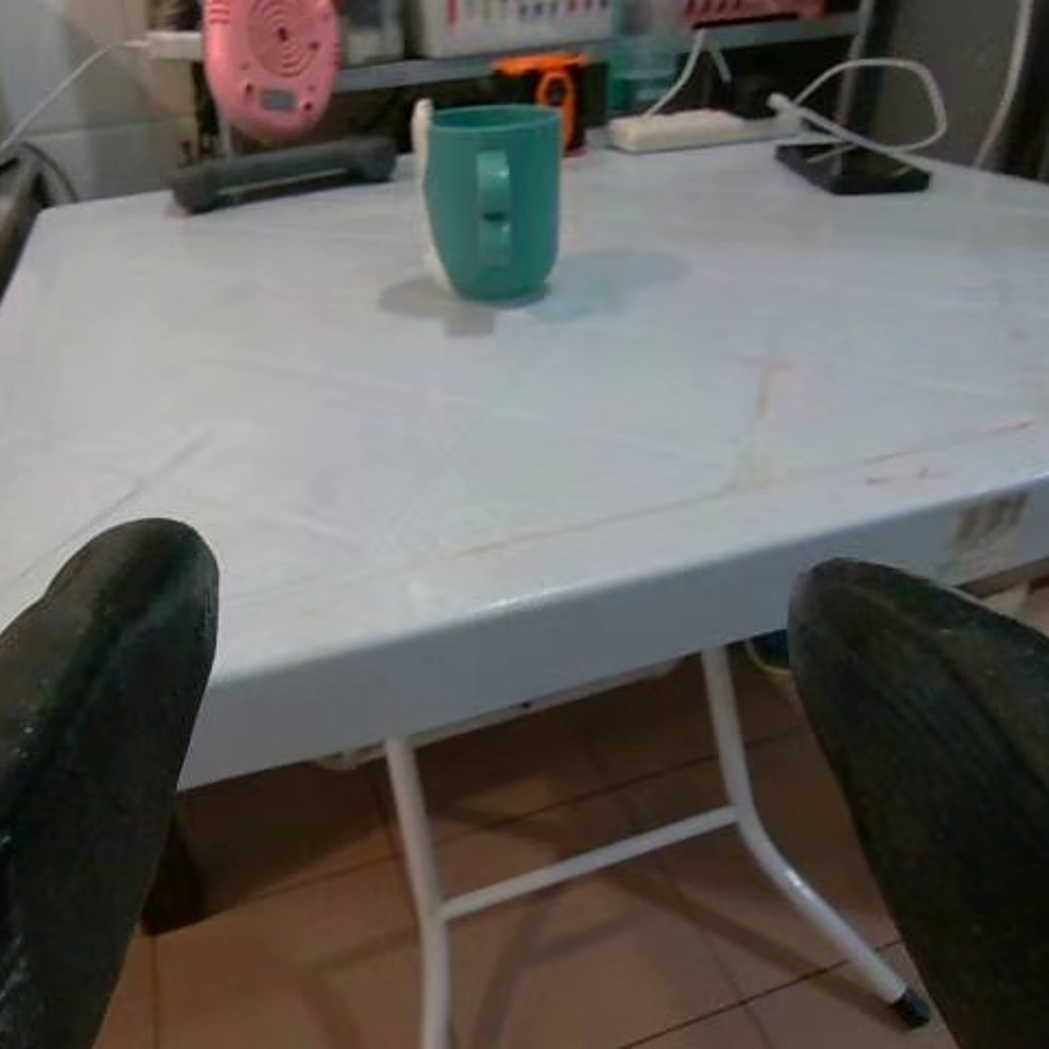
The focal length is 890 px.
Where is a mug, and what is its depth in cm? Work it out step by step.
Position in the image: (494, 154)
Edge pixels: (427, 203), (558, 203)
Span in the image = 558 − 427 = 131 px
True span ≈ 6.8 cm
Distance = focal length × true span ÷ span in the image = 890 × 6.8 ÷ 131 = 46.2 cm
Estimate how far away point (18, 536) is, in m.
0.321
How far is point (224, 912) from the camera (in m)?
0.968
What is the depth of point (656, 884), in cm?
94.6
